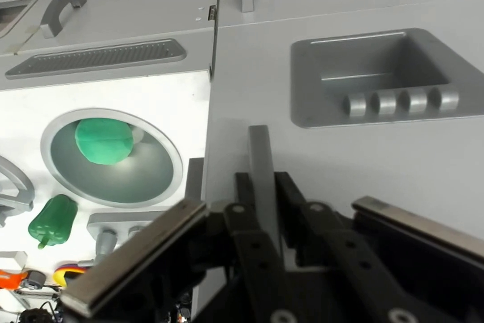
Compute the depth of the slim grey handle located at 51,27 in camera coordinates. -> 39.0 cm
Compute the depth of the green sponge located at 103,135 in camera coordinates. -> 35.8 cm
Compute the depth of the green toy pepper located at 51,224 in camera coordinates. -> 39.2 cm
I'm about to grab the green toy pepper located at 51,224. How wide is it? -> 4.4 cm
